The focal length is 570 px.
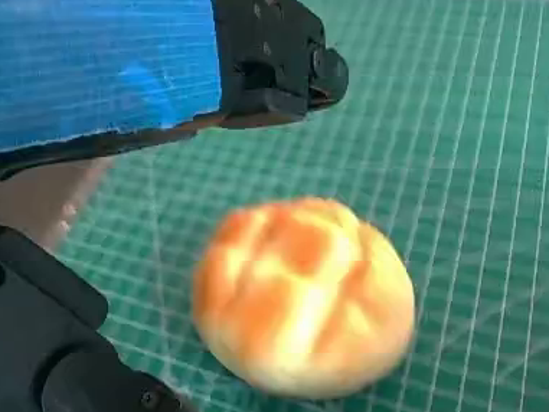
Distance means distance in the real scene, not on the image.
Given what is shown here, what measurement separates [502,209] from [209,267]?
137 millimetres

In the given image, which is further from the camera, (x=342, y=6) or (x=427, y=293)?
(x=342, y=6)

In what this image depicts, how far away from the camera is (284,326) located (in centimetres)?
17.4

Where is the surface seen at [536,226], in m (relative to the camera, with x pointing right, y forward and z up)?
(0.110, 0.248, -0.009)

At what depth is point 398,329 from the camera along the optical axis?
181 millimetres

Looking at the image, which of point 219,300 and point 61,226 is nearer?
point 219,300

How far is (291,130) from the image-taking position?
0.297 meters

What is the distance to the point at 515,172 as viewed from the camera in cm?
26.8

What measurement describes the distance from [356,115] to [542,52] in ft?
0.351

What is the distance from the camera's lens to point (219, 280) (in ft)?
0.621

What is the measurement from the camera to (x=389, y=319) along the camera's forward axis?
0.180 metres

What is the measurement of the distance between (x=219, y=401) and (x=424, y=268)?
10.0 centimetres

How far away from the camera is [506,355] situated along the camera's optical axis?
215 millimetres

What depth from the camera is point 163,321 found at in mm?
233

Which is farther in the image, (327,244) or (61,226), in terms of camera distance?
(61,226)

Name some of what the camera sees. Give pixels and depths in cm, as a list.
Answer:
- bun [301, 296]: 17.9 cm
- mat [539, 157]: 27.2 cm

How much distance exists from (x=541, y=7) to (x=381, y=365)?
257mm

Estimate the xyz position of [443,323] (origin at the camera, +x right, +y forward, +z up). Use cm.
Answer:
(6.5, 22.5, -4.6)
